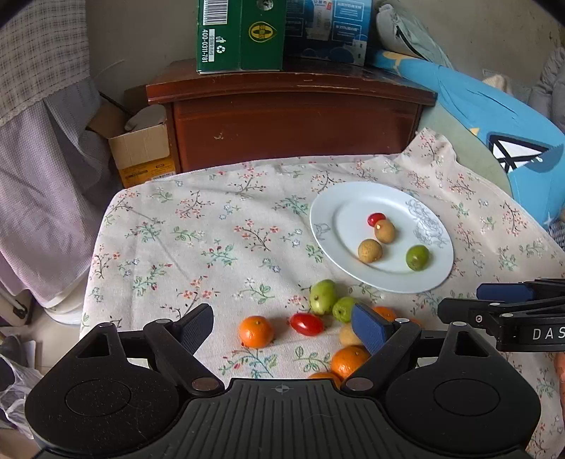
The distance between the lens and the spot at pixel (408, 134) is 452 mm.
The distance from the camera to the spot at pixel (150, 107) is 552 mm.
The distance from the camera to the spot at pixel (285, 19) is 249 mm.
